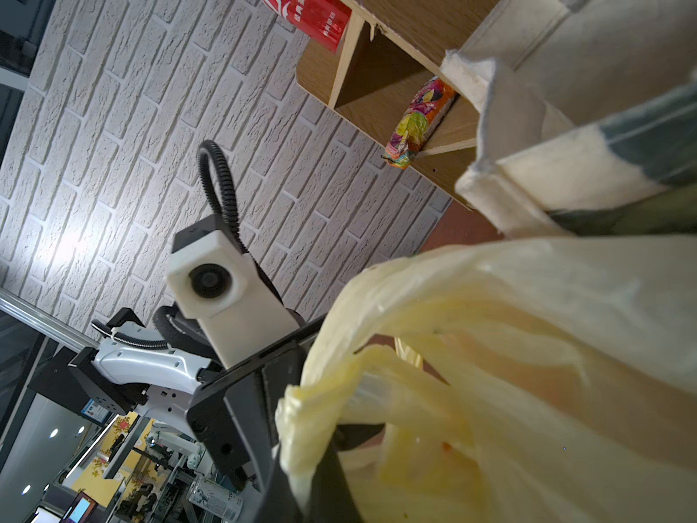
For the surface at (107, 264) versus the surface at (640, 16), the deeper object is the surface at (107, 264).
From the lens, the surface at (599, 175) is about 84 mm away.
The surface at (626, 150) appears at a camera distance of 75 mm.
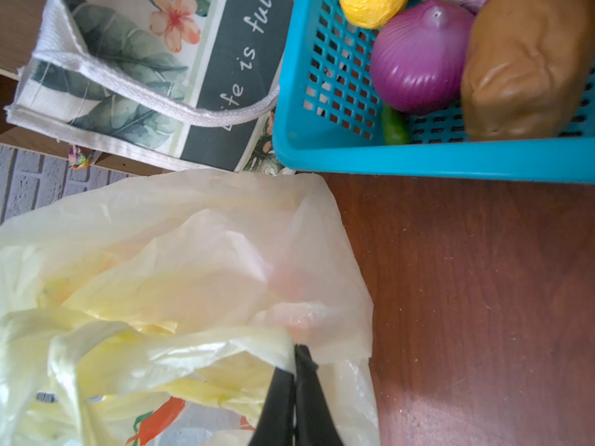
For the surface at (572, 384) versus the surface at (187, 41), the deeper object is the surface at (187, 41).
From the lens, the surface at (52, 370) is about 90 mm away.
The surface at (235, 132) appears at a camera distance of 248 mm.
